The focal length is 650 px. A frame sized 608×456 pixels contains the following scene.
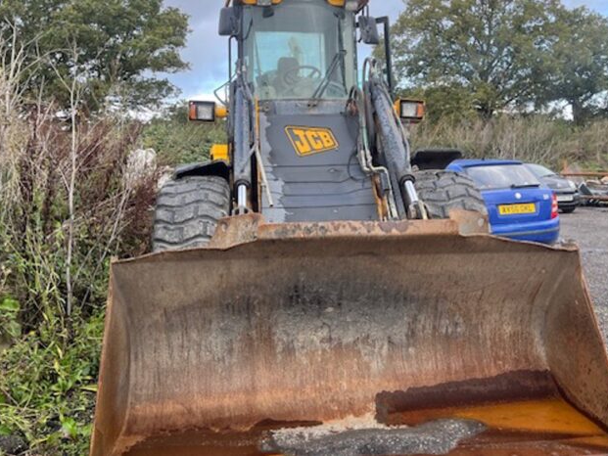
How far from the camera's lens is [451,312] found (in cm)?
341

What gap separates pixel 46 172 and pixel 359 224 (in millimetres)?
2588

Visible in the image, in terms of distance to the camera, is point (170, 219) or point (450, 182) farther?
point (450, 182)

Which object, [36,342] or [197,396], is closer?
[197,396]

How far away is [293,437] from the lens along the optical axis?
295 cm

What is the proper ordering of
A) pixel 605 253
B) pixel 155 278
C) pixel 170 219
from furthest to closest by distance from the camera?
pixel 605 253
pixel 170 219
pixel 155 278

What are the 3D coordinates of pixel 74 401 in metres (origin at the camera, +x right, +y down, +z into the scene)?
(-1.33, 1.01, 3.75)

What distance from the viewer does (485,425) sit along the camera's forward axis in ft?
9.76

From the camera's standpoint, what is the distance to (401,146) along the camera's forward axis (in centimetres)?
432

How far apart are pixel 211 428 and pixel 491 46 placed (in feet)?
121

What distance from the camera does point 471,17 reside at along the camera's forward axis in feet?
118

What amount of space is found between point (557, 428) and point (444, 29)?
119 ft

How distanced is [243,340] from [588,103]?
126 ft

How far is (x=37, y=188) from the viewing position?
4459 millimetres

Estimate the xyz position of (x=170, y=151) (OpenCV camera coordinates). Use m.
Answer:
(-1.81, -1.04, 8.78)

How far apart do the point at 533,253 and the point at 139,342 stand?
1955 mm

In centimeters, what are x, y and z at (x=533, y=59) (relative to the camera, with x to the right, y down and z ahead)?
(1234, -910, 3475)

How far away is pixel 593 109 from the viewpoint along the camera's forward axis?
3694 cm

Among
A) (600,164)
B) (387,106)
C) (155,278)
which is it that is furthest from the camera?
(600,164)

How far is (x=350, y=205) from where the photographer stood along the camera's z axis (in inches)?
171

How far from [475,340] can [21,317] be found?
2.86m

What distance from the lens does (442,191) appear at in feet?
14.9

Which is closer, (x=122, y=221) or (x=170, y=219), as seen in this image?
(x=170, y=219)
